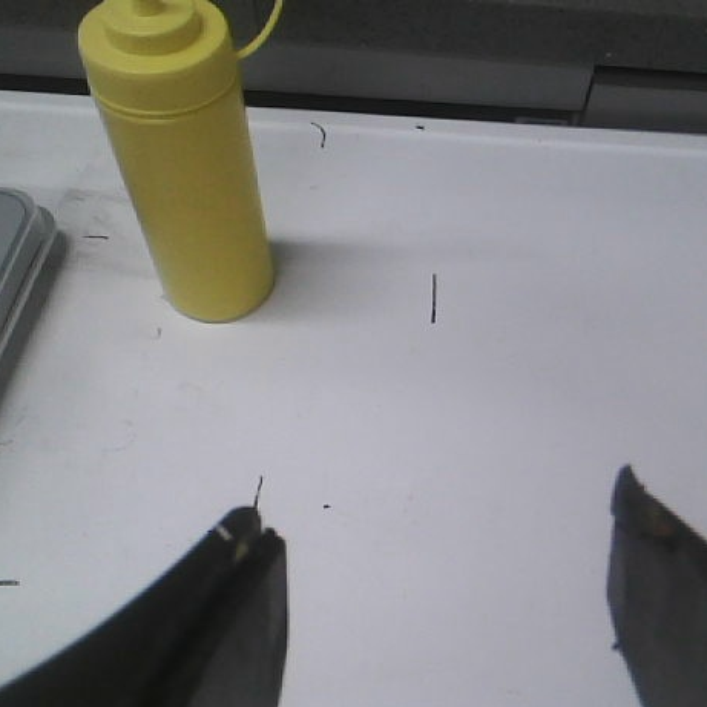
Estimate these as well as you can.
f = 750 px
(1) Is the bottle to the left of the parallel jaws?
1: Yes
2: No
Solution: 1
(2) Which sideways direction should the gripper take to line up with the scale seen at <0, 238>?
1: right
2: left
Solution: 2
(3) Considering only the vertical axis of the image, is the scale seen at <0, 238> down or up from the bottle?
1: up
2: down
Solution: 2
